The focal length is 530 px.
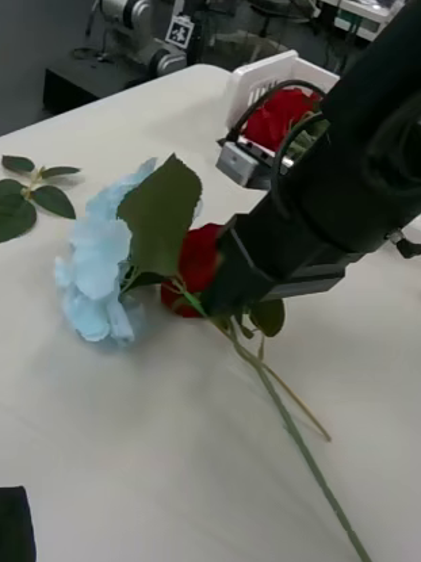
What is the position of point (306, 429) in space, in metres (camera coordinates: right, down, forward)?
(0.080, 0.123, 0.446)

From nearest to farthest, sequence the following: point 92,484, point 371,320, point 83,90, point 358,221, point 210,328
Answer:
point 358,221
point 92,484
point 210,328
point 371,320
point 83,90

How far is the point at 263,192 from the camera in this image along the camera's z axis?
731 millimetres

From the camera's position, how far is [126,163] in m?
0.695

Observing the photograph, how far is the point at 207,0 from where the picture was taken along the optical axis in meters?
1.907

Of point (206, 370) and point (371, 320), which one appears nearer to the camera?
point (206, 370)

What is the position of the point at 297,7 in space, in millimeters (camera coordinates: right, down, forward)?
(577, -1834, 3381)

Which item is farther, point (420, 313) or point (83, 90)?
point (83, 90)

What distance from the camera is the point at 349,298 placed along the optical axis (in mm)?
600

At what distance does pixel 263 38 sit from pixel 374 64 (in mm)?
3867

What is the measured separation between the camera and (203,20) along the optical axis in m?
2.009

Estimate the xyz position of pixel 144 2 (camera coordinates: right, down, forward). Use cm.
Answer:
(-25.7, -107.9, 198.3)

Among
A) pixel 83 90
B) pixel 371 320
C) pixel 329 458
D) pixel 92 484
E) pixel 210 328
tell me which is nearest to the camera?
pixel 92 484

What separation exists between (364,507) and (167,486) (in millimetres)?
151

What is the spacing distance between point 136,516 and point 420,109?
12.10 inches

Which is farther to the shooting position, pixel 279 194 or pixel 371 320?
pixel 371 320

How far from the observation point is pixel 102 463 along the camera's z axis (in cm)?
37.9

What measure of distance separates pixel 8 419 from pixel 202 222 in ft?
1.079

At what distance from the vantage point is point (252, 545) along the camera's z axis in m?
0.363

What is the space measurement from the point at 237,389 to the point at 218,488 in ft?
0.302

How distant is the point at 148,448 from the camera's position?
15.63 inches

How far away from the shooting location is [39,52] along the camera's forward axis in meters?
2.922

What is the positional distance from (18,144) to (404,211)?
19.89 inches
